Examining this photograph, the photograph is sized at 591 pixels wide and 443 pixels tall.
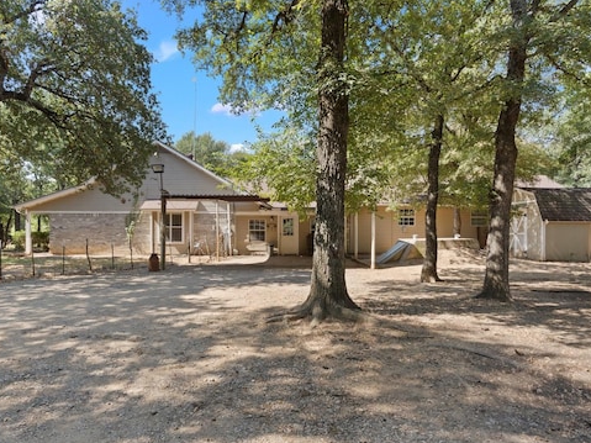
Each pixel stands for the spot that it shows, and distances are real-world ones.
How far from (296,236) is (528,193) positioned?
37.9ft

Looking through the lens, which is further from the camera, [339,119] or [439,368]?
[339,119]

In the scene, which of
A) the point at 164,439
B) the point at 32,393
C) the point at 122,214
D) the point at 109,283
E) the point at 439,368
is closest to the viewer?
the point at 164,439

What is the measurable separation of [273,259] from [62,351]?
532 inches

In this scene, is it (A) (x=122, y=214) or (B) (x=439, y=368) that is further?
(A) (x=122, y=214)

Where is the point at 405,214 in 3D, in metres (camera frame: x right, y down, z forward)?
(5.85, -0.37, 22.13)

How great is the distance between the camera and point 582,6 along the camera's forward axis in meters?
7.74

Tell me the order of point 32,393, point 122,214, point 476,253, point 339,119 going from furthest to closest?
point 122,214, point 476,253, point 339,119, point 32,393

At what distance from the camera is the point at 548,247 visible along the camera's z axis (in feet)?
62.7

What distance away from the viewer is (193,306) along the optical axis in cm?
745

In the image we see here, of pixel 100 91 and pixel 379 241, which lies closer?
pixel 100 91

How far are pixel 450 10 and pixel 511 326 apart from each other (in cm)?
565

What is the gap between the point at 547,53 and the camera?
6.70 meters

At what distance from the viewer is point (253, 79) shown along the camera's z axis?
8.28 metres

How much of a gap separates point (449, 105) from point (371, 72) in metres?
1.89

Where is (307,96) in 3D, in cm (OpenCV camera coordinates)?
(20, -208, 692)

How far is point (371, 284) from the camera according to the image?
1070cm

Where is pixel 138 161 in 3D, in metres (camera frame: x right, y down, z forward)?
(-5.10, -1.95, 13.16)

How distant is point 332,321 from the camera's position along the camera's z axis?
18.8 ft

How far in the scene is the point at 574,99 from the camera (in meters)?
9.43

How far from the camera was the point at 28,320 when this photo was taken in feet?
20.6

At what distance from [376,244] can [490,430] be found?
62.5 ft

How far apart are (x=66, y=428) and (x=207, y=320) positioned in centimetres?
349
